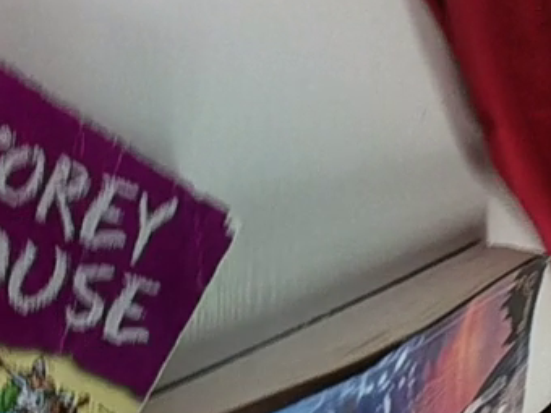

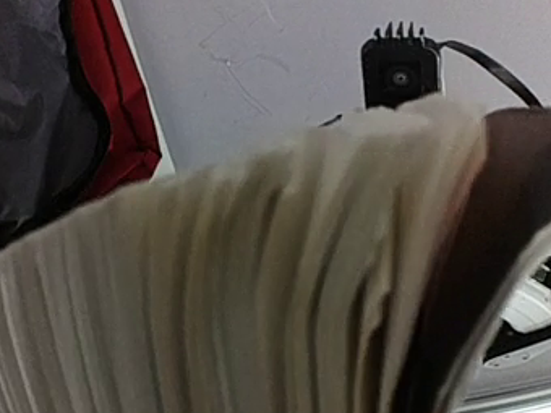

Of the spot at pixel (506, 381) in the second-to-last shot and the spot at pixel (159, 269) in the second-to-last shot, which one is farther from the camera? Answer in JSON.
{"result": "spot at pixel (506, 381) in the second-to-last shot"}

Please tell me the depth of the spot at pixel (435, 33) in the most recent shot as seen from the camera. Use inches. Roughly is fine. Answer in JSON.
{"result_in": 27}

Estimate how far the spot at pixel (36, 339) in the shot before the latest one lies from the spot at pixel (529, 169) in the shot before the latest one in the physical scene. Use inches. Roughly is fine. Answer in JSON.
{"result_in": 8}

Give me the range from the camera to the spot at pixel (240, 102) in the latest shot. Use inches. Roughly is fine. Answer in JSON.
{"result_in": 30}

